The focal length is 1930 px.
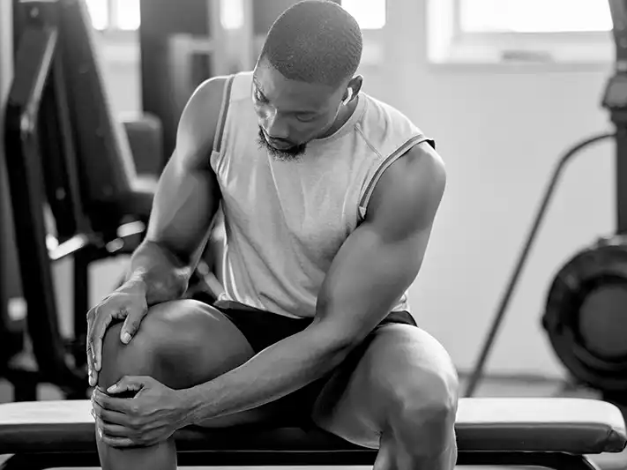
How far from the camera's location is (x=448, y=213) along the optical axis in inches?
266

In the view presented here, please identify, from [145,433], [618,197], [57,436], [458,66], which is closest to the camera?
[145,433]

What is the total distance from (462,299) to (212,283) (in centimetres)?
121

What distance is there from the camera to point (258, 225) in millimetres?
2921

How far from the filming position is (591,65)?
6.51m

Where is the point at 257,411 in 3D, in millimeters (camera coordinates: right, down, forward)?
(-84, 265, 2907)

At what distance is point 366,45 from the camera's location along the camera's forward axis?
23.6 feet

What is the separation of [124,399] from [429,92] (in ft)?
14.3

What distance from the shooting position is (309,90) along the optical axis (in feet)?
8.53

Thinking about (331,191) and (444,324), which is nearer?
(331,191)

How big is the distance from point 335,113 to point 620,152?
303 centimetres

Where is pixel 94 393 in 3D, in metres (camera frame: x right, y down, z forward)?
(-0.29, 0.21, 2.57)

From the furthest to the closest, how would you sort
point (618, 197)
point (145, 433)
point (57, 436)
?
point (618, 197) > point (57, 436) > point (145, 433)

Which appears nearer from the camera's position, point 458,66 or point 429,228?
point 429,228

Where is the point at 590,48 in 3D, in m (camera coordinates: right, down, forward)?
(0.97, -0.65, 6.75)

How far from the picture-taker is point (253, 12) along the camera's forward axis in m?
7.27

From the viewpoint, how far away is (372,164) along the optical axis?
2.82m

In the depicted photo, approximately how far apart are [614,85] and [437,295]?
5.33ft

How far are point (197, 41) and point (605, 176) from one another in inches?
58.0

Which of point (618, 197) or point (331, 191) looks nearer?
point (331, 191)

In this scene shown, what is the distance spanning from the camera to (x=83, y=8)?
17.3 feet

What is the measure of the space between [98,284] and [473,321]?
5.32 ft

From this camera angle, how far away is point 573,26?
22.7 feet
